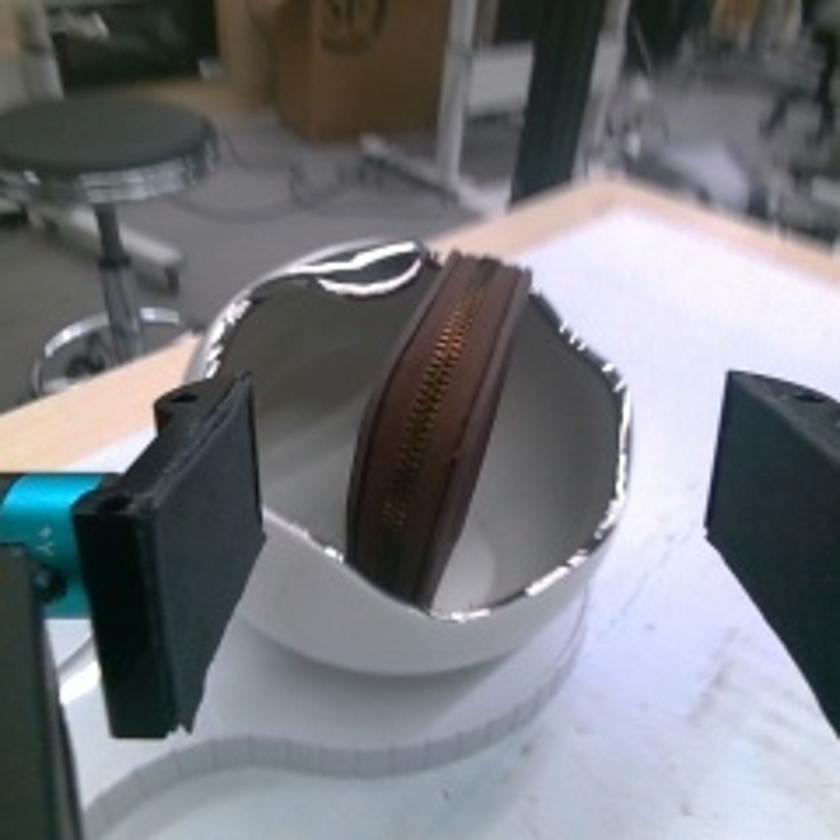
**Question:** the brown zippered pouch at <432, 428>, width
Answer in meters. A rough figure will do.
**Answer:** 0.03 meters

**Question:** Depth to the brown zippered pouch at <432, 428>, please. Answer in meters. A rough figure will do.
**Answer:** 0.18 meters

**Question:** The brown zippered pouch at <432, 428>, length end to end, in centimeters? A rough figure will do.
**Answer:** 9 centimeters

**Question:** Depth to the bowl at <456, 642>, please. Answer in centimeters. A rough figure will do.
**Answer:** 19 centimeters

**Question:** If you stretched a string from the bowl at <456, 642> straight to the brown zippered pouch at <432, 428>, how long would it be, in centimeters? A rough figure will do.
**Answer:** 6 centimeters

